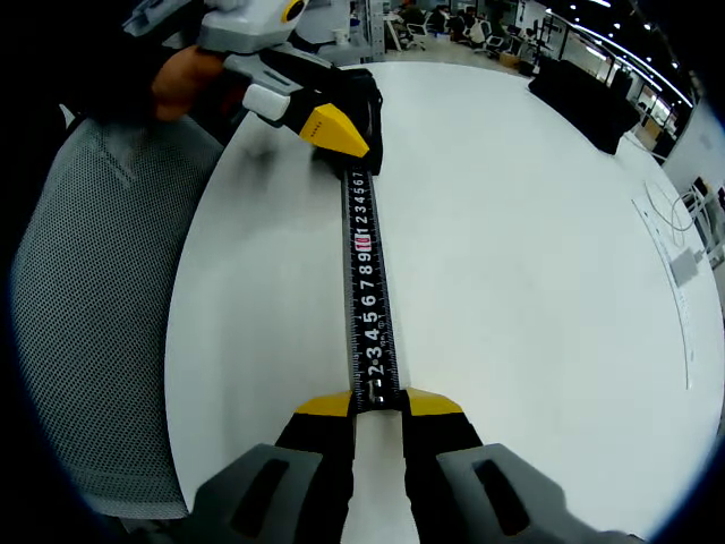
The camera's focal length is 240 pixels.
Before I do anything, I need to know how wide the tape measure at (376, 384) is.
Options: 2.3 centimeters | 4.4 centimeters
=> 2.3 centimeters
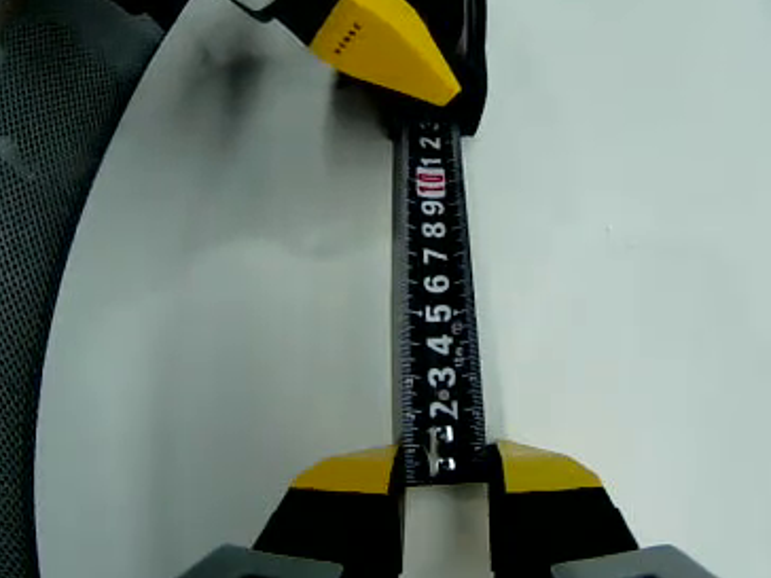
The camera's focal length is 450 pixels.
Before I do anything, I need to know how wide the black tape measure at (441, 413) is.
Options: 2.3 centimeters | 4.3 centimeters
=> 2.3 centimeters
